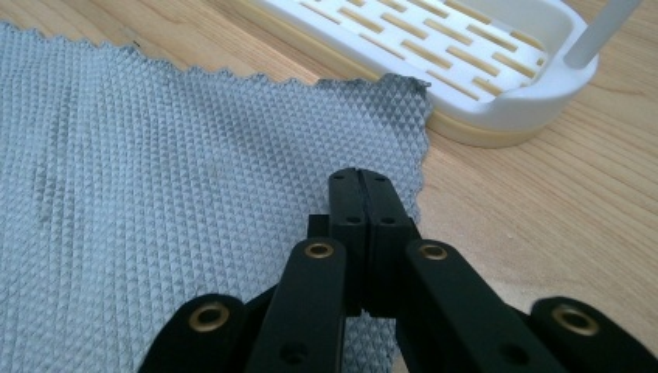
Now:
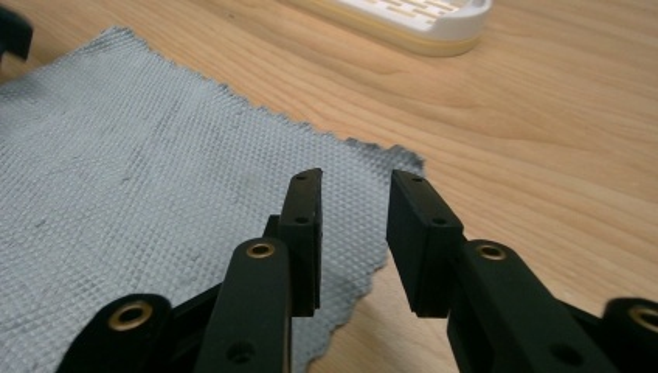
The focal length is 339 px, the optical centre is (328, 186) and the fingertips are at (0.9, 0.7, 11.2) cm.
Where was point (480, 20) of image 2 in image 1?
[561, 103]
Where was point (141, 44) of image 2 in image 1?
out of view
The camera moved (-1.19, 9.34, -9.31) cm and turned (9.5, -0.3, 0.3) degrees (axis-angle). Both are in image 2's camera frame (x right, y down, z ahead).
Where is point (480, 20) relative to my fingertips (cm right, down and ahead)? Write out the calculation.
Same point in image 1: (561, 103)
Lens distortion: small
Corrected for the turn = (561, 103) rotated by (-9.5, 0.3, -0.3) degrees = (557, 159)
Parallax in y = 159 − 20 = 139 px
Pixels from centre = 159 − 186 = -27 px
Depth = (focal length × move down − pixels from centre × move ahead) ÷ parallax = (339 × 9.34 − (-27) × (-9.31)) ÷ 139 = (3166.26 − 251.37) ÷ 139 = 2914.89 ÷ 139 = 21.0 cm
Right of the camera = (x − centre x) × depth ÷ focal length = (480 − 328) × 21.0 ÷ 339 = 9.4 cm
Down from the camera = (y − centre y) × depth ÷ focal length = (20 − 186) × 21.0 ÷ 339 = -10.3 cm
From the fingertips = (right, down, depth) − fingertips = (9.4, -10.3, 21.0) − (0.9, 0.7, 11.2) = (8.5, -11.0, 9.8) cm
Would closing now pinch that exact spot? no
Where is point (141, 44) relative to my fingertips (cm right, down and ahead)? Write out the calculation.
Same point in image 1: out of view, so can't triangulate
Depth by eye ≈ 22.8 cm
Right of the camera ≈ -12.7 cm
Down from the camera ≈ -9.7 cm
From the fingertips = (right, down, depth) − fingertips = (-12.7, -9.7, 22.8) − (0.9, 0.7, 11.2) = (-13.6, -10.4, 11.6) cm
Would closing now pinch that exact spot? no
